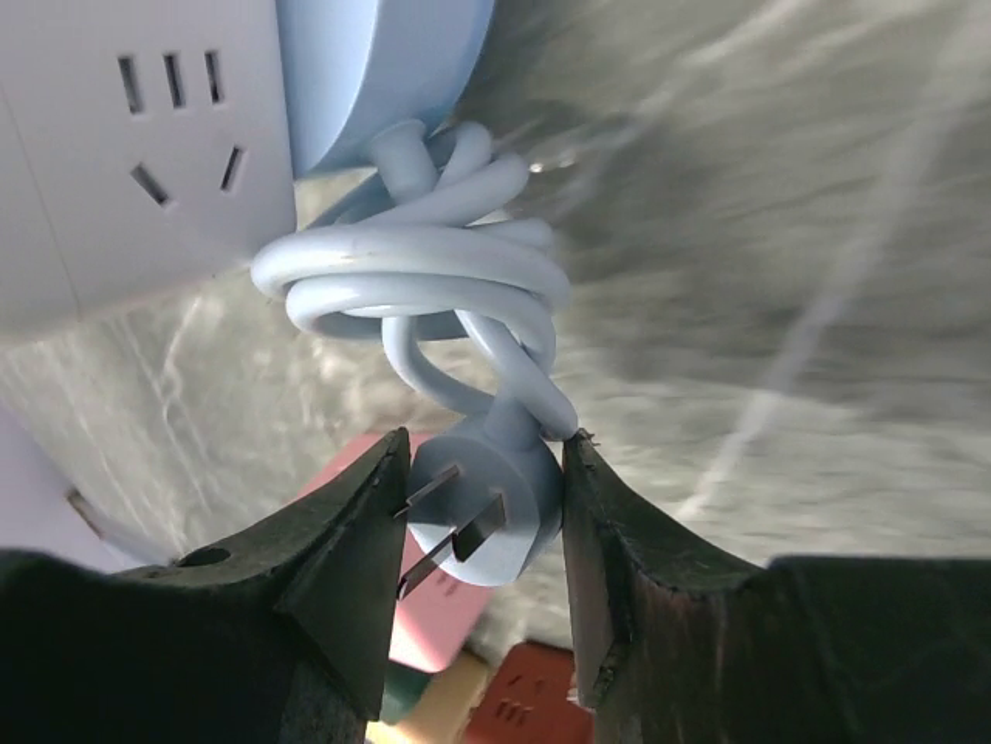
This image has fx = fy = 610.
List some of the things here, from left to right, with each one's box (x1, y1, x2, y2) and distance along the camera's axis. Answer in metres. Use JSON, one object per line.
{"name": "pink block", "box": [300, 434, 491, 673], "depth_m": 0.204}
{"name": "beige block", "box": [365, 651, 491, 744], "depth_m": 0.319}
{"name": "red brown box", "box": [465, 642, 593, 744], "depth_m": 0.265}

